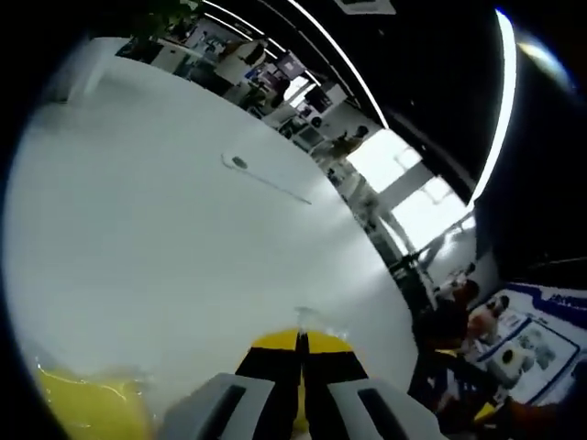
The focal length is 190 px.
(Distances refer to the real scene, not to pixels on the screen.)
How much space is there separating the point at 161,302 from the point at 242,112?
848mm

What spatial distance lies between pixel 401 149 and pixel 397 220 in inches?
76.05

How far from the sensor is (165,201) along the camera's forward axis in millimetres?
181

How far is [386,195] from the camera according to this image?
172.49 inches

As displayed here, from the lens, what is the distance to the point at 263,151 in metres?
0.537

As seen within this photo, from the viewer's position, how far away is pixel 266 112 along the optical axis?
6.928ft

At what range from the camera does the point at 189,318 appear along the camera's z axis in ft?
0.446

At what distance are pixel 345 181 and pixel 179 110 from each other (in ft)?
14.854

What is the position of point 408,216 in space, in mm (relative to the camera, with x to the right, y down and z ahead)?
(2463, -549, 4072)

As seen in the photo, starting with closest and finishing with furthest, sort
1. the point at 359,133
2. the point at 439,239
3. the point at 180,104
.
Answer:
the point at 180,104
the point at 439,239
the point at 359,133

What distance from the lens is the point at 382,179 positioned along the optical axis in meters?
4.456

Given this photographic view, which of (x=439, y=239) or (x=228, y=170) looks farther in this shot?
(x=439, y=239)

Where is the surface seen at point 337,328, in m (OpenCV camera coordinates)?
(0.053, 0.139, 0.281)

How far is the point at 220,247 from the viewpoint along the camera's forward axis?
0.214 metres

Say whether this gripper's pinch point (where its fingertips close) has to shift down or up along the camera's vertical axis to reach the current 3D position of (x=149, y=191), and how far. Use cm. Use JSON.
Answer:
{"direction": "up", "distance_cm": 10.7}

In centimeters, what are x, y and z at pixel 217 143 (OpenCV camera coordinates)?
(-18.6, -21.0, 35.5)

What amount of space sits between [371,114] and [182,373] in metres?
6.281

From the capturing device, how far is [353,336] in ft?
0.972

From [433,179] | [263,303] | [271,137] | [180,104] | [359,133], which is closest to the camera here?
[263,303]

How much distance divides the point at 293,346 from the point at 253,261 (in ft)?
0.557

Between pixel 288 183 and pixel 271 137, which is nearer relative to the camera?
pixel 288 183

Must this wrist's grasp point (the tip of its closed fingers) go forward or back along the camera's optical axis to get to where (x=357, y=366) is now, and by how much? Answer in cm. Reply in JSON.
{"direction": "back", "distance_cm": 5.9}

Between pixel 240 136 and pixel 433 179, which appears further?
pixel 433 179

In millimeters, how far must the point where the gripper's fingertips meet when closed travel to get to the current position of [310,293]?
168

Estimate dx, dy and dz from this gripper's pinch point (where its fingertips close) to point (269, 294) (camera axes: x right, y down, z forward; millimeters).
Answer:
(-39, 15, 102)

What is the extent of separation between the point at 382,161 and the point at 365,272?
191.13 inches

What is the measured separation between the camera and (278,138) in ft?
2.676
